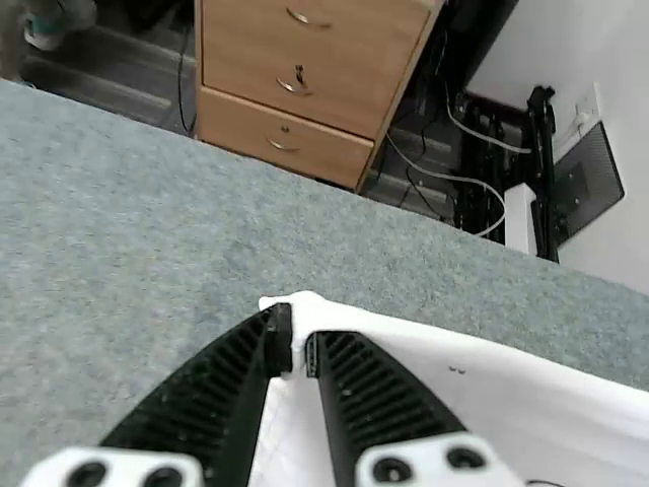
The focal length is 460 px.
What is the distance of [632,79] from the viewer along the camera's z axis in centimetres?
94.1

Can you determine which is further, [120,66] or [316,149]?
[120,66]

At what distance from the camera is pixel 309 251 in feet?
1.482

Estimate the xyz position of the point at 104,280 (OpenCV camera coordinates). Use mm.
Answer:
(-181, 37, 404)

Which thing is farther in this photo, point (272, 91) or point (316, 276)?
point (272, 91)

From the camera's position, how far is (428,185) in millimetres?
1432

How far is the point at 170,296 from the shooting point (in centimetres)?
40.5

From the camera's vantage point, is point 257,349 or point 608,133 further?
point 608,133

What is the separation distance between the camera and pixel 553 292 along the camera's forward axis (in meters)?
0.466

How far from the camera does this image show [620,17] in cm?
104.5

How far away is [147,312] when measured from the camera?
394 mm

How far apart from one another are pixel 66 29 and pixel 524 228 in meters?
1.514

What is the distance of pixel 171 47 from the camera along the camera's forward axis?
1618 millimetres

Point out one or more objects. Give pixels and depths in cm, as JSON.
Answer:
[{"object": "wooden drawer cabinet", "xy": [305, 71], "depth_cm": 103.7}]

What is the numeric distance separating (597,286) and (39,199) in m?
0.562

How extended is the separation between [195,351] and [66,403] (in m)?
0.099

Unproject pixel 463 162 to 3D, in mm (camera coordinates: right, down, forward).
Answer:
(476, -237, 1454)

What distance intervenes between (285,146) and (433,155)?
551 mm
